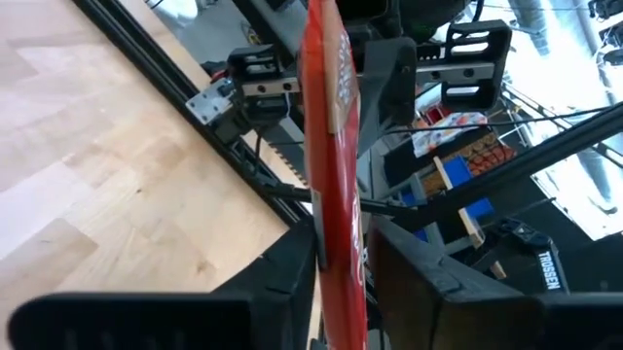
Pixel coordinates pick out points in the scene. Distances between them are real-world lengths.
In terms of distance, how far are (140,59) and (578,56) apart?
4478 mm

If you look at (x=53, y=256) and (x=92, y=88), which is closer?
(x=53, y=256)

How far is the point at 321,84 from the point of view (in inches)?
3.39

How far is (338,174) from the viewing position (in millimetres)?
90

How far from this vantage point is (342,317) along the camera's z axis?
0.103 m

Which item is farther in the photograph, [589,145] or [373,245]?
[589,145]

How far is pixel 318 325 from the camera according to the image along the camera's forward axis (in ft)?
1.875

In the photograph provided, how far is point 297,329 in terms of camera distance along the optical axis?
0.069 meters

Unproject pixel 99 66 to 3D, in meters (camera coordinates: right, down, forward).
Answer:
(-0.314, -0.164, 0.458)

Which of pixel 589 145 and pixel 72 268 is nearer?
pixel 72 268

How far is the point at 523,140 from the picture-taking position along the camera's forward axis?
12.997ft

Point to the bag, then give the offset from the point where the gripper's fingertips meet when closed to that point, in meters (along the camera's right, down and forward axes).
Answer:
[326,116], offset (-0.007, -0.036, -0.022)

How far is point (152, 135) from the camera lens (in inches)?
18.73

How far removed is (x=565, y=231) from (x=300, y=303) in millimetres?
3679

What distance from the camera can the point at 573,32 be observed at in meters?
3.356

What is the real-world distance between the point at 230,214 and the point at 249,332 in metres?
0.513

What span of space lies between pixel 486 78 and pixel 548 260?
594 mm

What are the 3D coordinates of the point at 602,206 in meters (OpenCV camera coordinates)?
(3.130, 0.310, 3.392)
